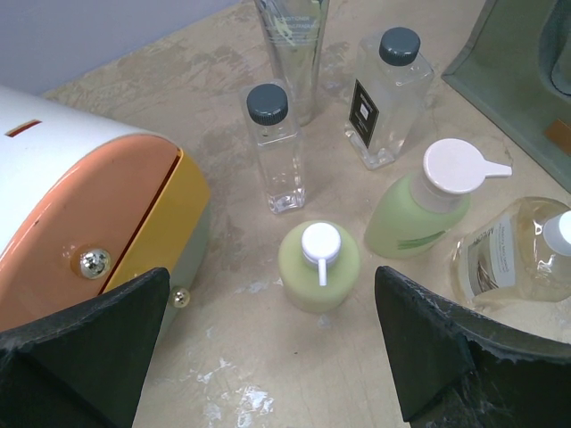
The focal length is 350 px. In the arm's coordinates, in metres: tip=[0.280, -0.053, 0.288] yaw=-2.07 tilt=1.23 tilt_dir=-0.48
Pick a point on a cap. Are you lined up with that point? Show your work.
Cap: at (266, 102)
Spot straight below the gripper: (296, 331)
Offset right in the image: about -0.016 m
Offset up in the image: about 0.171 m
Image right, in the arm's axes = (cos(yaw), sin(yaw)) = (cos(-2.07), sin(-2.07)) = (-0.479, -0.878)
Image up, in the arm's axes = (-sin(yaw), cos(yaw)) = (0.878, -0.479)
Move = offset right * image right + offset up * image up = -0.016 * (-0.479, -0.878) + 0.171 * (0.878, -0.479) = (0.158, -0.068) m
New position = tip + move = (0.280, -0.053) + (0.158, -0.068) = (0.438, -0.121) m
Distance to move = sqrt(0.158^2 + (-0.068)^2) = 0.172 m
Lined up (within 0.02 m)? 0.172 >= 0.02, so no
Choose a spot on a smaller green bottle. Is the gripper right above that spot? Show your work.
Smaller green bottle: at (426, 202)
Spot straight below the gripper: (296, 331)
Offset right in the image: about 0.116 m
Offset up in the image: about 0.088 m
Image right, in the arm's axes = (cos(yaw), sin(yaw)) = (cos(-2.07), sin(-2.07)) = (-0.479, -0.878)
Image up, in the arm's axes = (-sin(yaw), cos(yaw)) = (0.878, -0.479)
Move = offset right * image right + offset up * image up = 0.116 * (-0.479, -0.878) + 0.088 * (0.878, -0.479) = (0.022, -0.144) m
New position = tip + move = (0.280, -0.053) + (0.022, -0.144) = (0.302, -0.197) m
Distance to move = sqrt(0.022^2 + (-0.144)^2) = 0.146 m
Lined up (within 0.02 m)? 0.146 >= 0.02, so no
